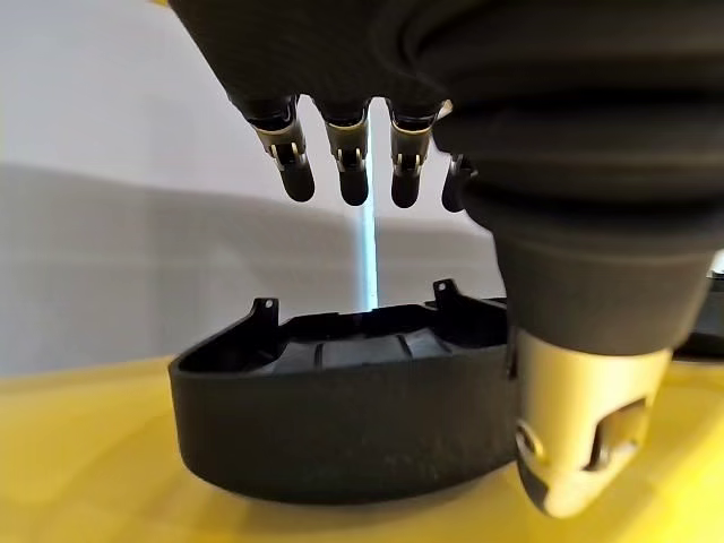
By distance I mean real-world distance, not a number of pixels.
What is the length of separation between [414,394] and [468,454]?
0.042m

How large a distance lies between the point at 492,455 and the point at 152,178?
682mm

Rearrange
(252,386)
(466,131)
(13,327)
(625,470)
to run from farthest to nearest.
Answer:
(13,327), (625,470), (252,386), (466,131)

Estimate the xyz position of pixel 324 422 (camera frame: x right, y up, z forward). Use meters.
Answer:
(-0.019, -0.055, 0.150)

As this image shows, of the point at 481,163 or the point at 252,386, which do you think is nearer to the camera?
the point at 481,163

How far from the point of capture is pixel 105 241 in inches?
22.95

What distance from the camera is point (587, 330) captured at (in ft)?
0.232

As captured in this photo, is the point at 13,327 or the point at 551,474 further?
the point at 13,327

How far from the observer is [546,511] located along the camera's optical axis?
0.084 metres

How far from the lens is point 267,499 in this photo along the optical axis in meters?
0.165

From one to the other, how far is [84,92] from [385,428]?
27.50 inches

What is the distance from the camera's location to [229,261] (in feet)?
2.300

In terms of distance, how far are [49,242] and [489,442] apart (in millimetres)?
671

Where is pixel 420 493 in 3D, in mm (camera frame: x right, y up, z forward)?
(23, -94, 165)

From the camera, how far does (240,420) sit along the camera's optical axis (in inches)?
6.00

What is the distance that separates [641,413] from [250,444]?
0.141m

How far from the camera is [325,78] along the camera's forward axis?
3.29 inches

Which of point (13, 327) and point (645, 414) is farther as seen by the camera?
point (13, 327)

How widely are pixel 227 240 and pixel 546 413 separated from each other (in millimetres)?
708

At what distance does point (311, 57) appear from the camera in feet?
0.256

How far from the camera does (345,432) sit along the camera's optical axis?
15.2 cm

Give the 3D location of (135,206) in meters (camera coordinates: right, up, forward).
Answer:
(-0.398, 0.145, 0.604)

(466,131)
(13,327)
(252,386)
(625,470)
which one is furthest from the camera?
(13,327)
